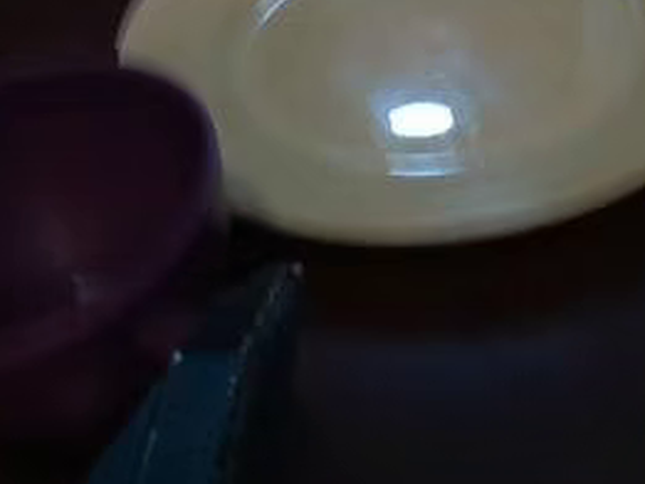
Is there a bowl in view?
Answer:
Yes, a purple one.
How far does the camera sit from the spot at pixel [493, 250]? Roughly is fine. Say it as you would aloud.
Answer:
twenty-seven centimetres
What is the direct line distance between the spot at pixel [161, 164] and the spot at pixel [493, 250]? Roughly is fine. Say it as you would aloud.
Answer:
nine centimetres
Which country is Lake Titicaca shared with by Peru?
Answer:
Peru shares Lake Titicaca with Bolivia.
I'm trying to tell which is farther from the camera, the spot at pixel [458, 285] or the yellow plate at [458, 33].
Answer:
the yellow plate at [458, 33]
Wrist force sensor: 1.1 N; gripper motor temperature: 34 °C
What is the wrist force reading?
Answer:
The wrist force sensor reads 1.1 N.
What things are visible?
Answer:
A cream plate, a purple bowl, a dark surface and a dark blue angular part are visible.
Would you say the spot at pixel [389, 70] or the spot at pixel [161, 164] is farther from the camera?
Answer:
the spot at pixel [389, 70]
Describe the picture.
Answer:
A dim, blurry close-up shows a shiny cream plate beside a dark purple bowl on a dark surface, with a dark blue gripper-like part at the bottom.
